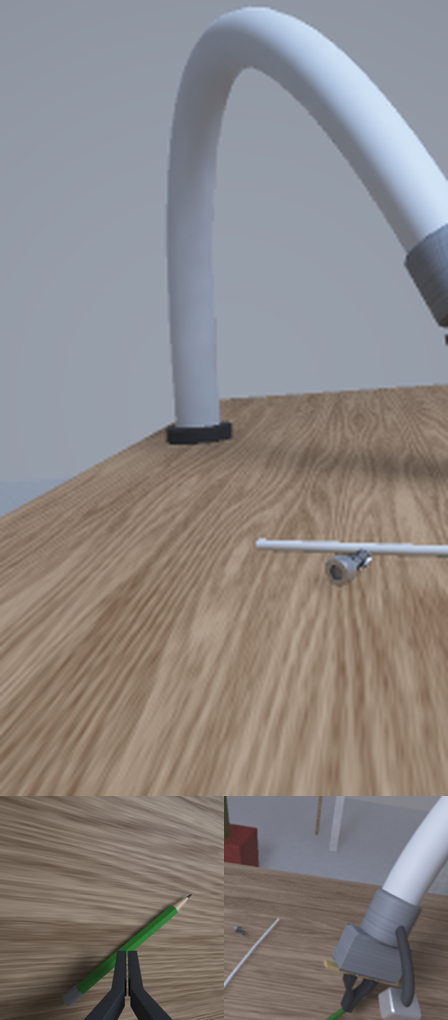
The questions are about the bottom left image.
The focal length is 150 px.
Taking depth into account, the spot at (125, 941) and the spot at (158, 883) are 6.2 centimetres apart.
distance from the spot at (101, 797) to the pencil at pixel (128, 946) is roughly 11.9 centimetres
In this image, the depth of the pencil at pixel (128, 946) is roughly 13.1 centimetres.
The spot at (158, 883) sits 13.6 centimetres from the camera.
